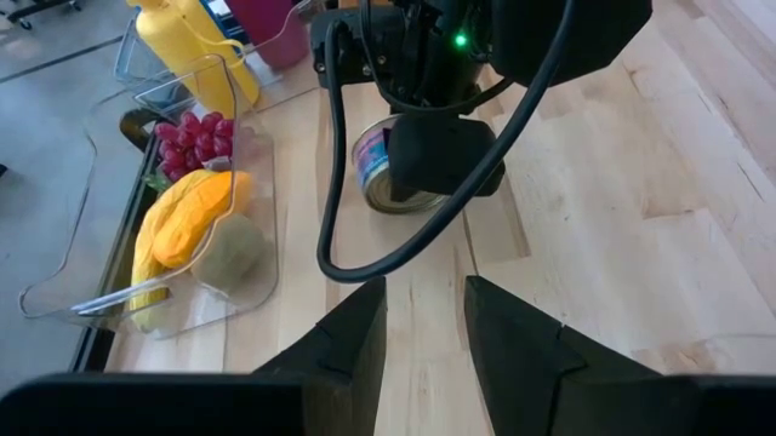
### If this image had been mistakenly mirrored left-to-right, on which side of the blue-and-red labelled can at x=370, y=153 would the fruit at x=165, y=131 appear, left or right?
Right.

### If the robot pushed the blue-and-red labelled can at x=370, y=153 sideways toward the fruit at x=165, y=131, would it push to the left or right, as seen by the camera?
Left.

